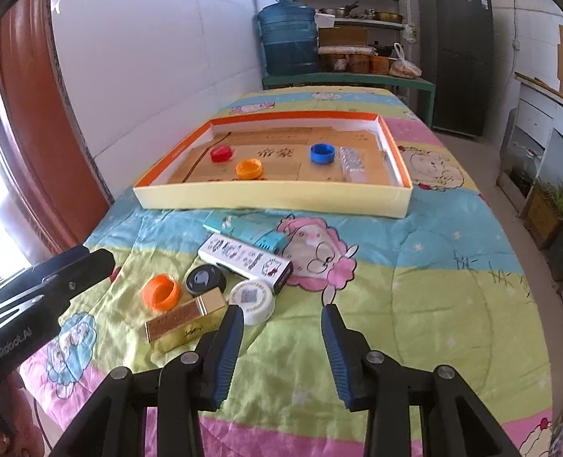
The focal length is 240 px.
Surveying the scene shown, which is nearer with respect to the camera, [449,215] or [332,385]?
[332,385]

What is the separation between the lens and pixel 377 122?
1.141ft

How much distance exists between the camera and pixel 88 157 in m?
0.254

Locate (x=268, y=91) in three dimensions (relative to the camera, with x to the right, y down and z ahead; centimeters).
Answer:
(-4.4, -46.6, 73.2)

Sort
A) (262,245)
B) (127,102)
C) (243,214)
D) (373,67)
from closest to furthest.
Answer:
(262,245) → (243,214) → (127,102) → (373,67)

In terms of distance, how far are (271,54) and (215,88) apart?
0.584m

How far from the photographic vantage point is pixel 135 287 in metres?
0.185

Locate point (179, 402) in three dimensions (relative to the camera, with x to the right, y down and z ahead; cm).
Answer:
(-3.0, 4.9, 5.2)

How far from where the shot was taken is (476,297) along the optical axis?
0.136m

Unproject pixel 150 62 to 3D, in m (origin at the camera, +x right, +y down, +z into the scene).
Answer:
(-0.245, -0.323, 0.332)

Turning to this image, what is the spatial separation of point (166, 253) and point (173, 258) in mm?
12

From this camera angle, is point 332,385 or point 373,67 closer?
point 332,385

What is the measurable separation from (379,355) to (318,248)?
0.121 meters

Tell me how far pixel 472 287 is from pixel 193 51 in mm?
685

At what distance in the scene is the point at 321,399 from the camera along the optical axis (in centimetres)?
10.9

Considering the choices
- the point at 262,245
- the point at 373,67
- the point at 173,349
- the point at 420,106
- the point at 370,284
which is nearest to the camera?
the point at 173,349

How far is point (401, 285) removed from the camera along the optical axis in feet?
0.517

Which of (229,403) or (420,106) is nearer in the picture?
(229,403)

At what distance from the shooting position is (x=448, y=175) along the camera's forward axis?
0.845 feet

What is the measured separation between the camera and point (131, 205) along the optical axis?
28.7cm

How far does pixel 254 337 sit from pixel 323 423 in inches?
2.78

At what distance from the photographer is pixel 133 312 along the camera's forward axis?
0.544ft

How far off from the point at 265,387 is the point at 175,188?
0.677ft
